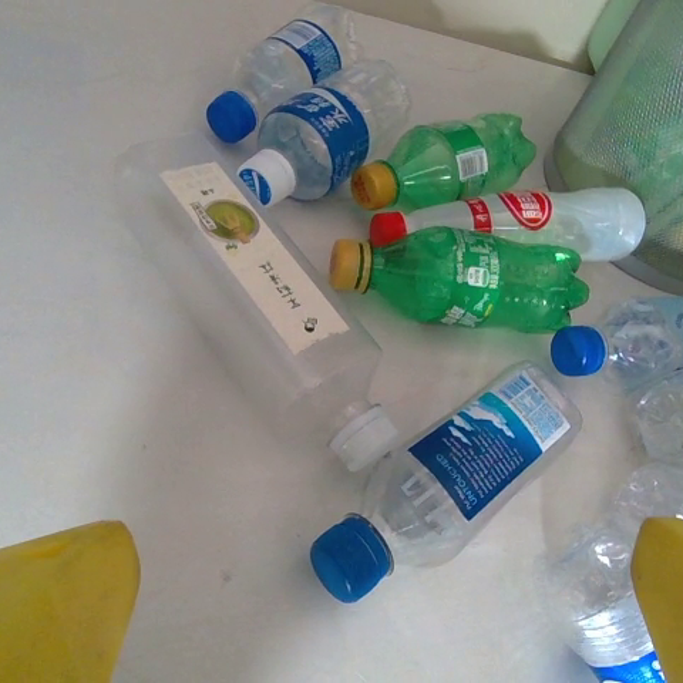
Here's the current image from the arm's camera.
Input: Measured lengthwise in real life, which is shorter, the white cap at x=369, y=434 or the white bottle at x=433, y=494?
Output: white cap
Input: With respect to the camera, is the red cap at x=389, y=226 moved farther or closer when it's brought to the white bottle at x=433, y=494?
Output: closer
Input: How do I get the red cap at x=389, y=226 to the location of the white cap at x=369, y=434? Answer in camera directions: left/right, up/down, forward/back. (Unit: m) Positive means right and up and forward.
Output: (-0.012, -0.118, -0.104)
